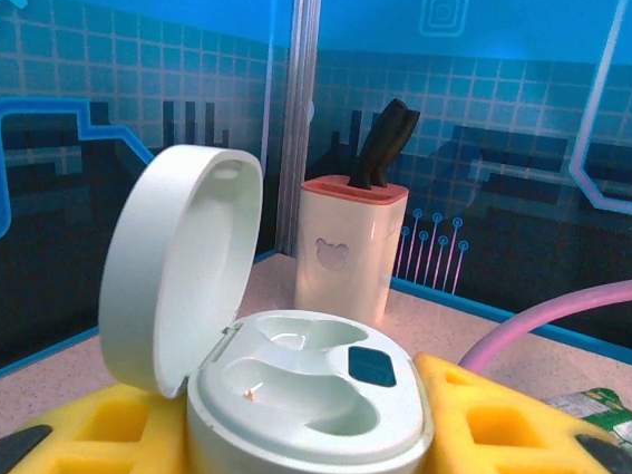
measured depth of the spot at pixel column 619, row 212	65.5 cm
measured depth of the green packet near column 605, row 410	47.5 cm
measured depth of the white charging case near column 304, row 405	7.1 cm
measured depth of the spot at pixel column 99, row 118	53.3 cm
